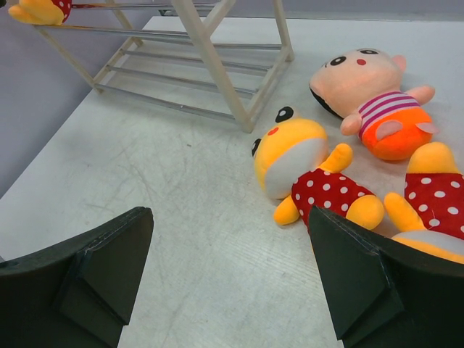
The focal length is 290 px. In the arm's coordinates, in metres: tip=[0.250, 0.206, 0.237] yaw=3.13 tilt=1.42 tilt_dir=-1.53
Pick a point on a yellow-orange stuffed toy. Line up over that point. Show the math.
Yellow-orange stuffed toy: pixel (428, 217)
Spot straight below the gripper: (299, 284)
Offset right in the picture ≈ 0.141 m
Offset up in the picture ≈ 0.044 m
Picture right, in the arm's axes = (cos(yaw), sin(yaw)) = (cos(3.13), sin(3.13)) = (-1.000, 0.012)
Picture up, in the arm's axes = (-sin(yaw), cos(yaw)) = (-0.012, -1.000)
Move = offset right × picture right + offset up × picture up = 0.141 × (-1.000, 0.012) + 0.044 × (-0.012, -1.000) = (-0.142, -0.042) m
Target = tip + move = (0.250, 0.206) + (-0.142, -0.042) = (0.108, 0.164) m
Length of the move = √((-0.142)² + (-0.042)²) = 0.148 m
Lined up already (within 0.02 m)? 0.148 ≥ 0.02, so no
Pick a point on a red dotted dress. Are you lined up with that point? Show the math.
Red dotted dress: pixel (321, 188)
Spot straight below the gripper: (299, 284)
Offset right in the picture ≈ 0.046 m
Offset up in the picture ≈ 0.093 m
Picture right, in the arm's axes = (cos(yaw), sin(yaw)) = (cos(3.13), sin(3.13)) = (-1.000, 0.012)
Picture up, in the arm's axes = (-sin(yaw), cos(yaw)) = (-0.012, -1.000)
Move = offset right × picture right + offset up × picture up = 0.046 × (-1.000, 0.012) + 0.093 × (-0.012, -1.000) = (-0.047, -0.092) m
Target = tip + move = (0.250, 0.206) + (-0.047, -0.092) = (0.203, 0.114) m
Length of the move = √((-0.047)² + (-0.092)²) = 0.103 m
Lined up (within 0.02 m)? 0.103 ≥ 0.02, so no
